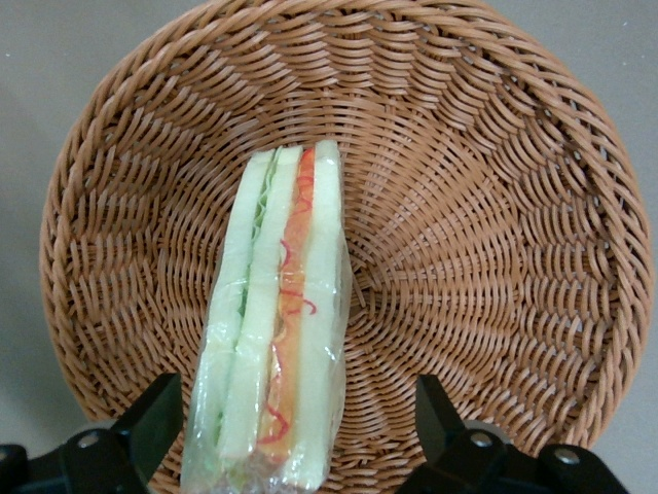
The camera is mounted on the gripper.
viewer distance to the sandwich seen at <278, 329>: 15 centimetres
TCP line-up move for the sandwich seen at <278, 329>: left: 1 centimetre / up: 3 centimetres
